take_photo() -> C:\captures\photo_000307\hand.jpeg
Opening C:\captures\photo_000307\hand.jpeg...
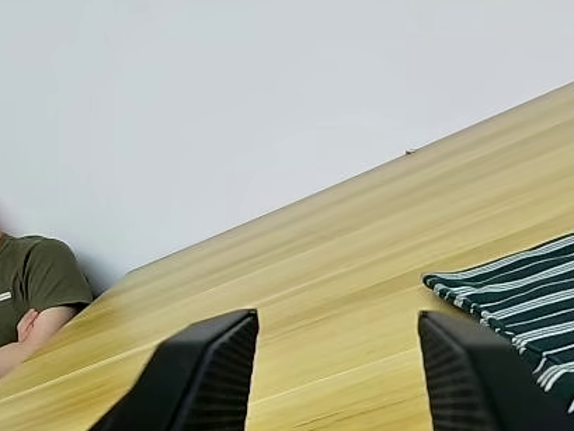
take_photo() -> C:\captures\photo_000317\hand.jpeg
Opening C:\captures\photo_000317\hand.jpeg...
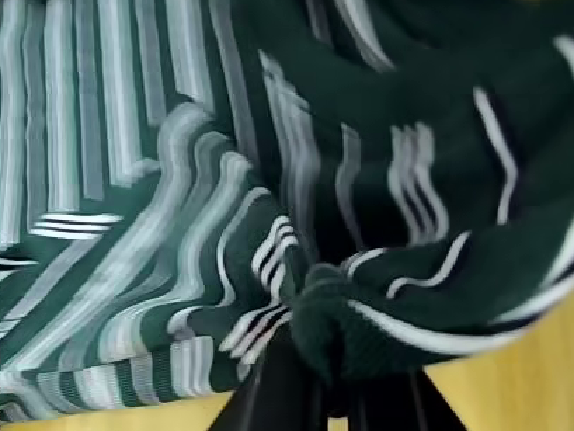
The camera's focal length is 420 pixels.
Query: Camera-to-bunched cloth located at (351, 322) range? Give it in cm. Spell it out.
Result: Seven centimetres
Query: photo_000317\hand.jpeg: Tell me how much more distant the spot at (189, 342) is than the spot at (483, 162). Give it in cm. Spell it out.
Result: Two centimetres
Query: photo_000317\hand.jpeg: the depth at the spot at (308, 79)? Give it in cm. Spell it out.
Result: Fourteen centimetres
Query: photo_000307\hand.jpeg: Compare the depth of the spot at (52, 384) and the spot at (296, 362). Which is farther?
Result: The spot at (52, 384)
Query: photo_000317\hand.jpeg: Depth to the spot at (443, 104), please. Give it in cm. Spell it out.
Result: Eleven centimetres
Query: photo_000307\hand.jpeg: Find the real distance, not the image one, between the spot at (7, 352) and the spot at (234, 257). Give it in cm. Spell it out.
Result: Fifty-two centimetres
